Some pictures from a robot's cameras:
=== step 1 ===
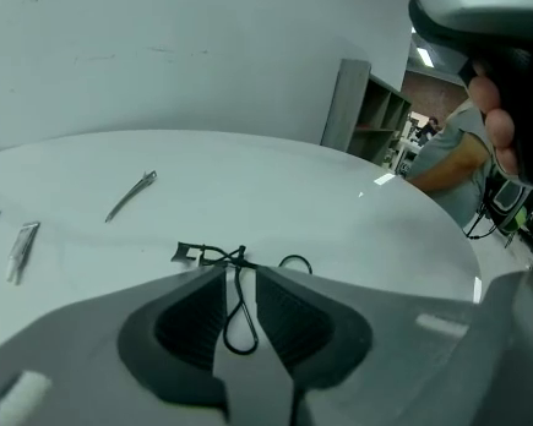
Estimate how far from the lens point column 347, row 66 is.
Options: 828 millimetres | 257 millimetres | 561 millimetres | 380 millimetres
561 millimetres
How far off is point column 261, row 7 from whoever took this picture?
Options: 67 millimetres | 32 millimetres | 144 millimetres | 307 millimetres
307 millimetres
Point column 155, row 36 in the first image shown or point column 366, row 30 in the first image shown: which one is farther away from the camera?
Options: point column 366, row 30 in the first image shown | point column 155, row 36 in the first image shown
point column 366, row 30 in the first image shown
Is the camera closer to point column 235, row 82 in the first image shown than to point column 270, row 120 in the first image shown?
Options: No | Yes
Yes
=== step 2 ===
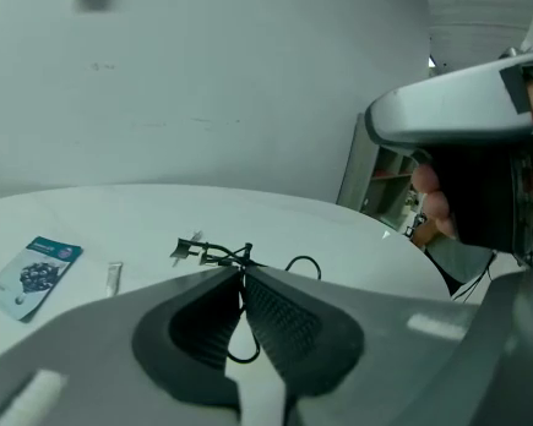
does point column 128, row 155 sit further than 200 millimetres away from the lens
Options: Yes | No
Yes
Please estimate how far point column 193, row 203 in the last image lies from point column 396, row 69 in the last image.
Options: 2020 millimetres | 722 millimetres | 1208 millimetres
1208 millimetres
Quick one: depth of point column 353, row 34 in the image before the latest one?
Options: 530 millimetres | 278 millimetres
530 millimetres
